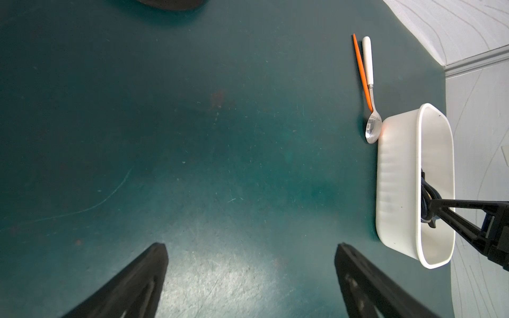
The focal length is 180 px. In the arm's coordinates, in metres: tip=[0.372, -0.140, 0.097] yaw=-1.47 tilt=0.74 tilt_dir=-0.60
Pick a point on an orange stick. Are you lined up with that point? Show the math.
Orange stick: pixel (359, 62)
Going straight down, the gripper lands at: (206, 217)
Error right in the picture ≈ 0.258 m
Error up in the picture ≈ 0.212 m
Picture right, in the arm's axes = (cos(yaw), sin(yaw)) = (cos(-1.47), sin(-1.47)) = (0.101, -0.995)
Picture up, in the arm's axes = (-sin(yaw), cos(yaw)) = (0.995, 0.101)
Move = error right · picture right + error up · picture up = 0.258 · (0.101, -0.995) + 0.212 · (0.995, 0.101) = (0.237, -0.235) m
Target = tip + move = (0.372, -0.140) + (0.237, -0.235) = (0.609, -0.375) m
Distance to move = √(0.237² + (-0.235)²) = 0.334 m
Lined up (within 0.02 m)? 0.334 ≥ 0.02, so no
